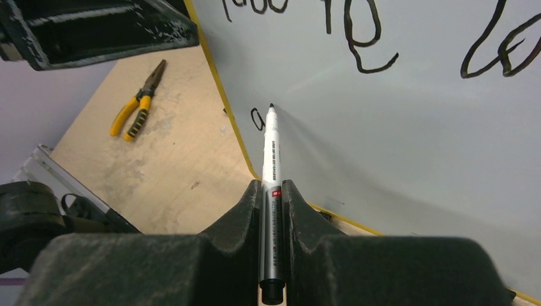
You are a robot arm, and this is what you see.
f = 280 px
depth of pixel (247,161): 299 mm
farthest of pixel (455,98) and pixel (519,210): Pixel (519,210)
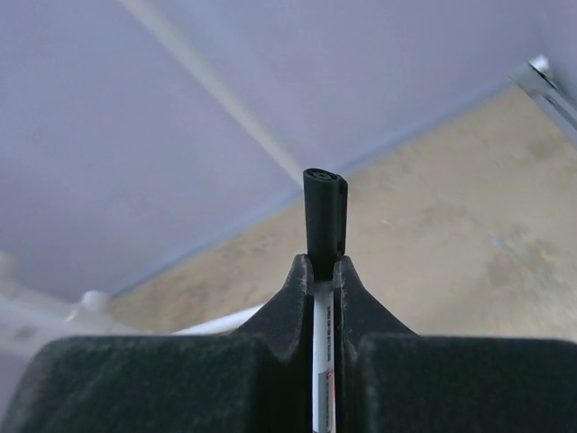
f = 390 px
depth of pixel (317,225): 132 mm
farthest of pixel (416,18) and pixel (213,161): Pixel (213,161)
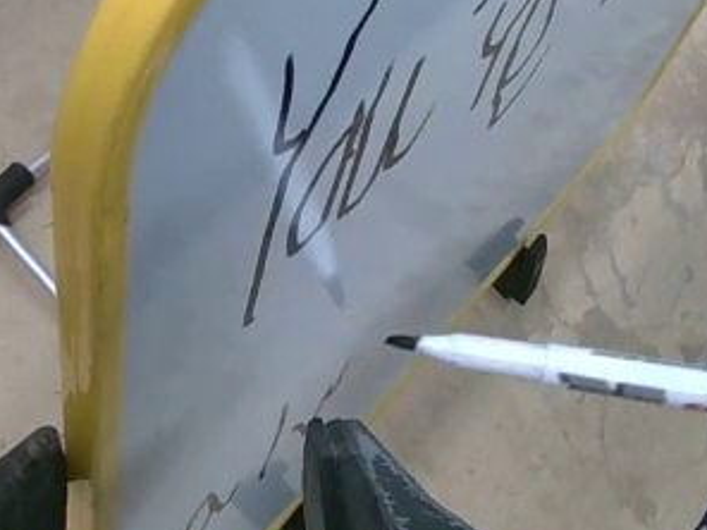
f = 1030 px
depth of pixel (283,163): 126 mm
farthest of pixel (192,29) and pixel (337,411): Pixel (337,411)
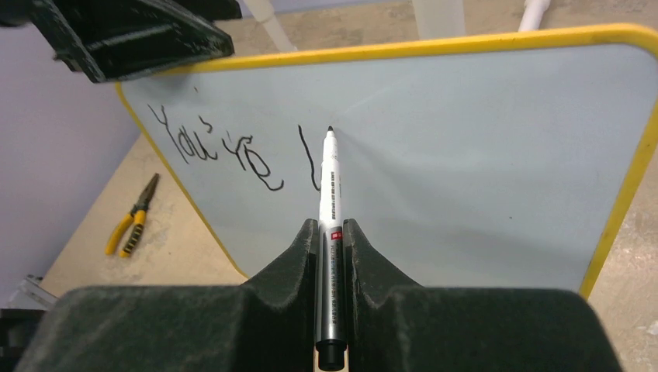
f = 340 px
depth of pixel (91,282): 558 mm
farthest of pixel (201,63) and pixel (341,230): Pixel (201,63)
